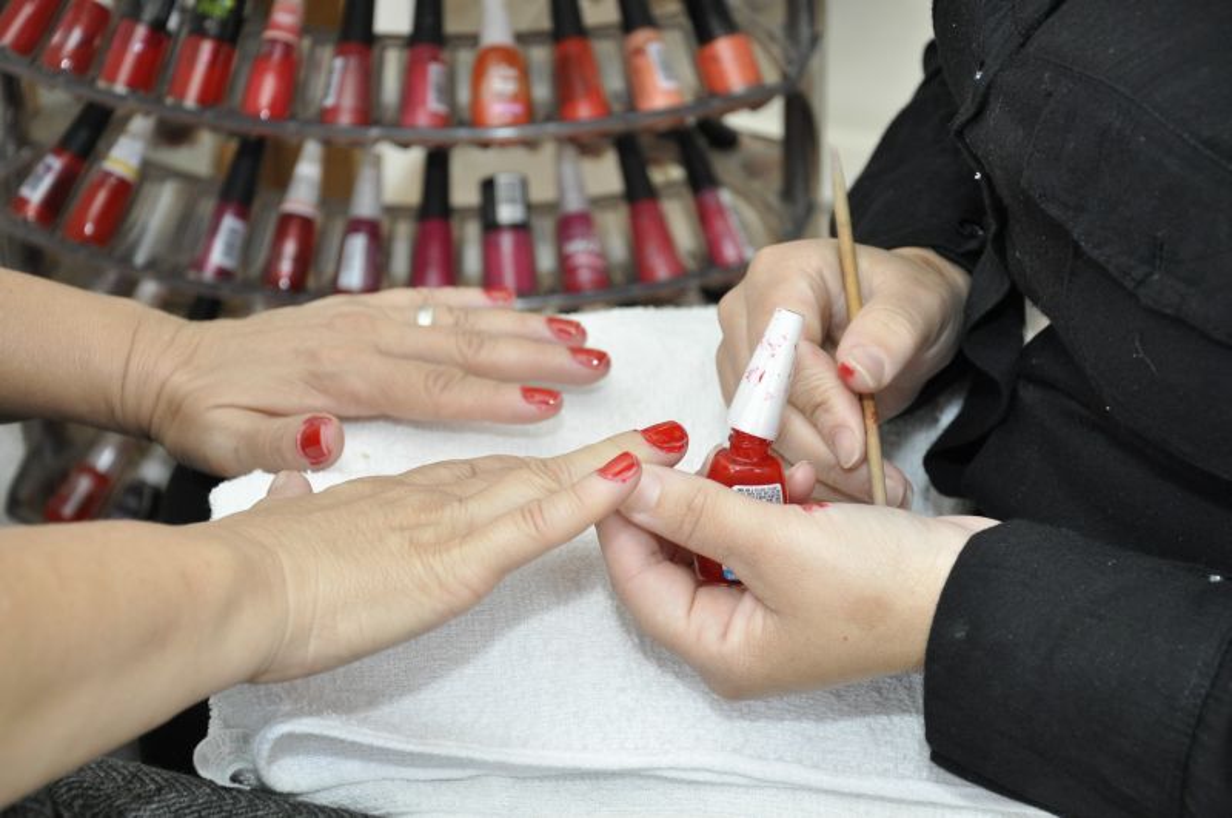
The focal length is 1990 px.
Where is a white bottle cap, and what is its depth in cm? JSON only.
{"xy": [767, 379], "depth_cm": 56.7}
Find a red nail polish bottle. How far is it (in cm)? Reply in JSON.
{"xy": [756, 427], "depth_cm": 56.9}
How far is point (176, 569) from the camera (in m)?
0.495
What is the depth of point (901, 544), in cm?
54.5
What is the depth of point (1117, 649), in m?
0.516
